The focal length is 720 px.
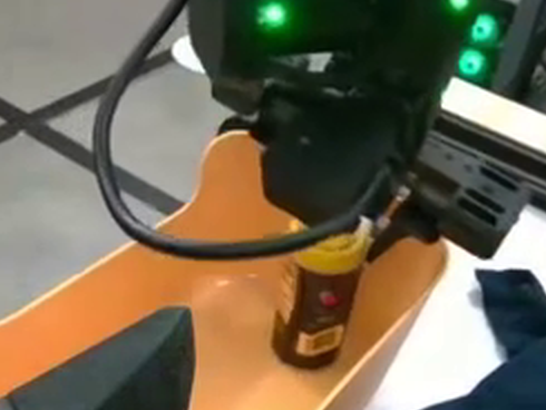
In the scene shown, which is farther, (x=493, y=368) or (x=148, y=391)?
(x=493, y=368)

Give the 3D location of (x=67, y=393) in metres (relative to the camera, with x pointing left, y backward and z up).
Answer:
(0.021, -0.076, -0.019)

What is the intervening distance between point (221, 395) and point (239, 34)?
0.877 ft

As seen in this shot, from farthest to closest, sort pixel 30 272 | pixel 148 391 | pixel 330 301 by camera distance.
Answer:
1. pixel 30 272
2. pixel 330 301
3. pixel 148 391

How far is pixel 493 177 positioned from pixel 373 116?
0.09 metres

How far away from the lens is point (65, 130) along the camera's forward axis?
2260mm

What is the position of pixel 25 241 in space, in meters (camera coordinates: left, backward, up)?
(0.606, -1.847, -0.092)

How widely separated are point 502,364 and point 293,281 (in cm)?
16.7

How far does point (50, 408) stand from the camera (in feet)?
0.24

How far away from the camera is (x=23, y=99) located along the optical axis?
2374 mm

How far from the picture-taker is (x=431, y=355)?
1.711ft

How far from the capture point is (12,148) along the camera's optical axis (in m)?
2.15

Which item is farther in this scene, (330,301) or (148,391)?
(330,301)

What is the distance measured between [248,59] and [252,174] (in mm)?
225

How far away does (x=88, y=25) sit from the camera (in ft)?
9.29

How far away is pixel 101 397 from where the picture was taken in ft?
0.25

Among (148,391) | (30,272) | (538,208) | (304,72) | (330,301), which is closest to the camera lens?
(148,391)

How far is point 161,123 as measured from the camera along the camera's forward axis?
7.683 feet

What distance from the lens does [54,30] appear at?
2.78 meters

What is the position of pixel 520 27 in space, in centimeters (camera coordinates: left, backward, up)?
(-59.4, -168.9, 42.4)

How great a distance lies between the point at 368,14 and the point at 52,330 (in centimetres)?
26.2

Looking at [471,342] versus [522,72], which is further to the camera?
[522,72]

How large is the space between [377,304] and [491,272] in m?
0.14
